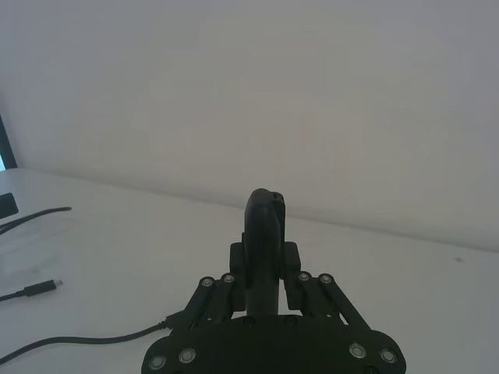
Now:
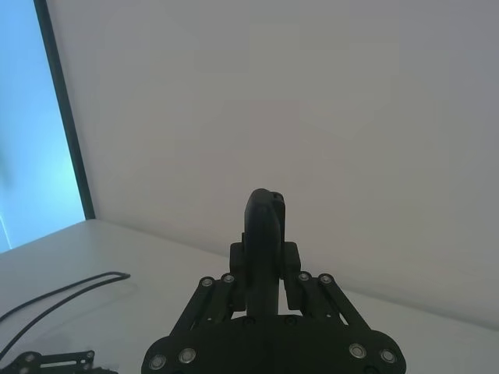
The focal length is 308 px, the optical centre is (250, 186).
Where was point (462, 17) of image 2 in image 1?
out of view
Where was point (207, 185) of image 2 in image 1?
[141, 127]
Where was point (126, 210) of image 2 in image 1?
[54, 156]
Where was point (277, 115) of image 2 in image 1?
[208, 58]
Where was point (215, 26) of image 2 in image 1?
out of view
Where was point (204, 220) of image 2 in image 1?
[140, 161]
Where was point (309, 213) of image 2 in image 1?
[238, 150]
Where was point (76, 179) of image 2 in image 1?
out of view
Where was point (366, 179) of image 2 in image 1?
[284, 117]
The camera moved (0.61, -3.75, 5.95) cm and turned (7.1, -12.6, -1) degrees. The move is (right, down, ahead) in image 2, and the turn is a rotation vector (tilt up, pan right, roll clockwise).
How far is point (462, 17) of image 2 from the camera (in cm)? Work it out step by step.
Match in image 1: out of view, so can't triangulate
Estimated depth ≈ 30.2 cm
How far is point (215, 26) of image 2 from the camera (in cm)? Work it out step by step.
Match in image 1: out of view, so can't triangulate
Estimated depth ≈ 43.7 cm
